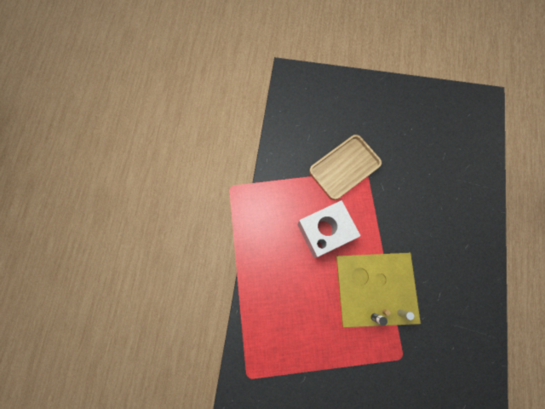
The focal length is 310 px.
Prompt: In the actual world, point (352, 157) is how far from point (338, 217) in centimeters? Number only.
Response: 17.8

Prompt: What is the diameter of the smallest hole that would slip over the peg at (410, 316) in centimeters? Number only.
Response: 1.5

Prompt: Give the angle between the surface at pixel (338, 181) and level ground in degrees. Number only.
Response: 0

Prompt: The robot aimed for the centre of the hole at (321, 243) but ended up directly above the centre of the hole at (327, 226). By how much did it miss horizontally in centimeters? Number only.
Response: 3.9

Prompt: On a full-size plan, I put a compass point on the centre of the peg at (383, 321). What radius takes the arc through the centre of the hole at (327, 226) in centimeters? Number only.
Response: 21.6

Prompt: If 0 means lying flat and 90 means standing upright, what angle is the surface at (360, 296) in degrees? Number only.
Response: 0

